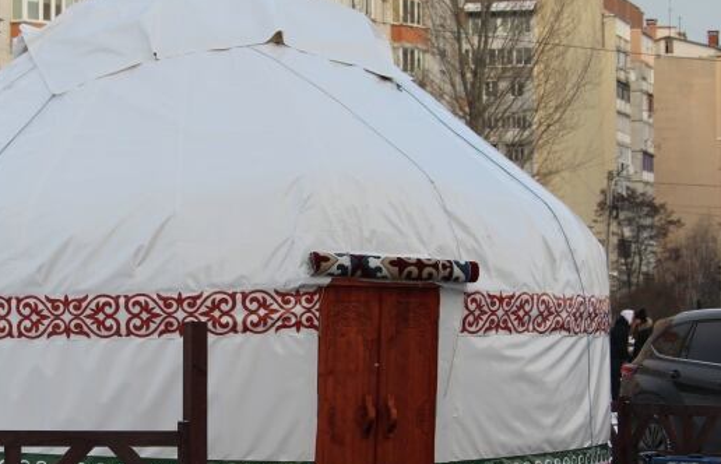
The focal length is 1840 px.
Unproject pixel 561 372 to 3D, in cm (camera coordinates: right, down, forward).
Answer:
(159, 111, 1462)

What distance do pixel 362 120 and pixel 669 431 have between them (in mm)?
4396

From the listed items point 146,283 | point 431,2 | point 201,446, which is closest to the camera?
point 201,446

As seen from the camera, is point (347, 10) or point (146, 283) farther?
point (347, 10)

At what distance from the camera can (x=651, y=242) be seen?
77.3 m

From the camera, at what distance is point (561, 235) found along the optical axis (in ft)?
49.0

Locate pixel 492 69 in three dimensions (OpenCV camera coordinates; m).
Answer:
(2.68, -3.31, 37.54)

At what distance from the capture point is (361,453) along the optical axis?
13.2 m

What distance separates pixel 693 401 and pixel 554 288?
14.0 ft

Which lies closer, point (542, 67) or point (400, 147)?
point (400, 147)

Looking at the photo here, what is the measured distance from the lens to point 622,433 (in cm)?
1734

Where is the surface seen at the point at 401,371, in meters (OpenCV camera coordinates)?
(0.30, 1.01, 13.41)

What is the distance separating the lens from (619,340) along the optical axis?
22.9 m

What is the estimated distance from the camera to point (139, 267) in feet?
42.5

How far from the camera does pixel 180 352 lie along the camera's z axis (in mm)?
12904

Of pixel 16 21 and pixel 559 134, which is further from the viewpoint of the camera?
pixel 16 21

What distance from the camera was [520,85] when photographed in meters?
38.1

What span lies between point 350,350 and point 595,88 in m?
65.7

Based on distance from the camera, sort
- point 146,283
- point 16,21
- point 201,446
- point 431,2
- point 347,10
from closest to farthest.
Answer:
point 201,446, point 146,283, point 347,10, point 431,2, point 16,21

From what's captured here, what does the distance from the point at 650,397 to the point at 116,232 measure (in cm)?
768

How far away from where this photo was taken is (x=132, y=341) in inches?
510

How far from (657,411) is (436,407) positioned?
3.97 m

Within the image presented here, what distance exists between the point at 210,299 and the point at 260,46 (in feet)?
9.85
